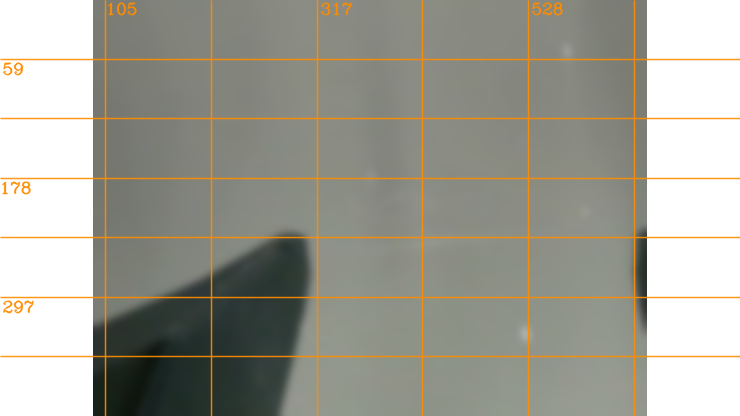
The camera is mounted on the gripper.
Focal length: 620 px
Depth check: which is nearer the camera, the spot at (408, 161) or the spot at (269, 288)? the spot at (269, 288)
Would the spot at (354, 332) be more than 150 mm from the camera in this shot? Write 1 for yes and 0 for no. 1
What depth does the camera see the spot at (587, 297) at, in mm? around 407 mm
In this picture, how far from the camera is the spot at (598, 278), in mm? around 408 mm
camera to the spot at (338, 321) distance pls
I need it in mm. around 364 mm
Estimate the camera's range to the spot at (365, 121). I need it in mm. around 361 mm
